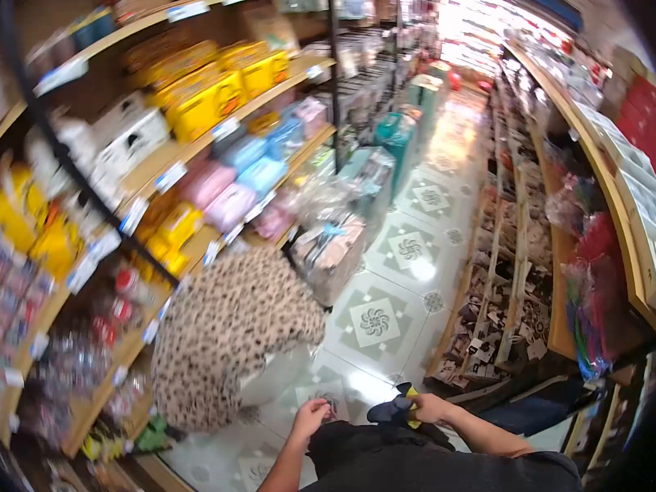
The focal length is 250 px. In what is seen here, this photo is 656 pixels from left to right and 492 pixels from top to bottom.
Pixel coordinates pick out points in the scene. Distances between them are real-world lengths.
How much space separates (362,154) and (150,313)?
1312 millimetres

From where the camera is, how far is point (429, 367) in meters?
1.23

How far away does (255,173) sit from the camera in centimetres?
84.4

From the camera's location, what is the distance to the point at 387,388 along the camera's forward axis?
121.7 centimetres

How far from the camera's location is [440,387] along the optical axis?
43.55 inches

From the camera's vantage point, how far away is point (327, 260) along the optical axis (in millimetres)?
1087

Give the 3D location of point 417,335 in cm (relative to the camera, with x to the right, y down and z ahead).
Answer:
(53.2, 53.1, 135.9)

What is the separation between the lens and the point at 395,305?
4.843 ft

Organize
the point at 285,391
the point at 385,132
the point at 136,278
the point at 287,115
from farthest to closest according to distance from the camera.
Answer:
the point at 385,132 → the point at 285,391 → the point at 287,115 → the point at 136,278

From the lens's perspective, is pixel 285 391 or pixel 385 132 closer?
pixel 285 391

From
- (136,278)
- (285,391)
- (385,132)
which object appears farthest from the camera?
(385,132)

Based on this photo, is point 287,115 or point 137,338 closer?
point 137,338

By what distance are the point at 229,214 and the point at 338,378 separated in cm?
104.5

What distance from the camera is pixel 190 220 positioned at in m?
0.73

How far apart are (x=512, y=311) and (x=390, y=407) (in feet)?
1.88

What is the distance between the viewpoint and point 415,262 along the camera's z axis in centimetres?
158.9

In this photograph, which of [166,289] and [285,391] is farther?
[285,391]

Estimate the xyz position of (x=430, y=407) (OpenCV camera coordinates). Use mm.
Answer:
(223, 340, 420)

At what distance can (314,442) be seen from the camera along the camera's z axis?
679mm

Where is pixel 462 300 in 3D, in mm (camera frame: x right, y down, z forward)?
(829, 341, 1370)

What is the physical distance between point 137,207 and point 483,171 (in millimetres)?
2295

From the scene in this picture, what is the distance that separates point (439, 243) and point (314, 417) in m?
1.49

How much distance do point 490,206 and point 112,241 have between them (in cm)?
196.6
